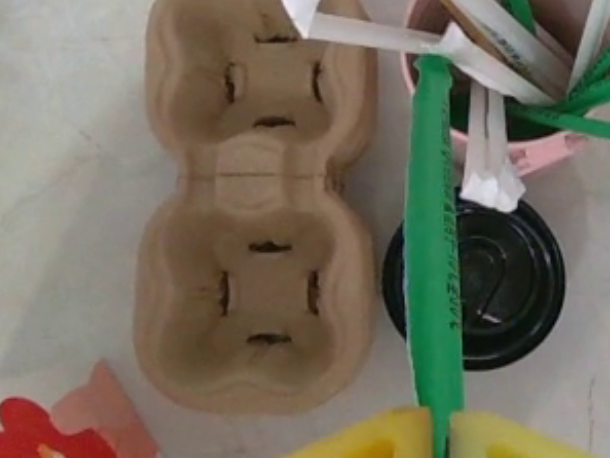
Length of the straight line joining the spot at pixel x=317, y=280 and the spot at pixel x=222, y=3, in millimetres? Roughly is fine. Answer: 147 mm
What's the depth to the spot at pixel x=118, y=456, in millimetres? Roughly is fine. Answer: Maybe 417 mm.
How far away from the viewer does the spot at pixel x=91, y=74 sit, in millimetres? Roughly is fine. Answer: The spot at pixel x=91, y=74 sits about 495 mm away.
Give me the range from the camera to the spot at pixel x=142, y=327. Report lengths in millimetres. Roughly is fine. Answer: Looks like 388 mm.
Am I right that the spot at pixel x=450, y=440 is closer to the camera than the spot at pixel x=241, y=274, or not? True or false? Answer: True
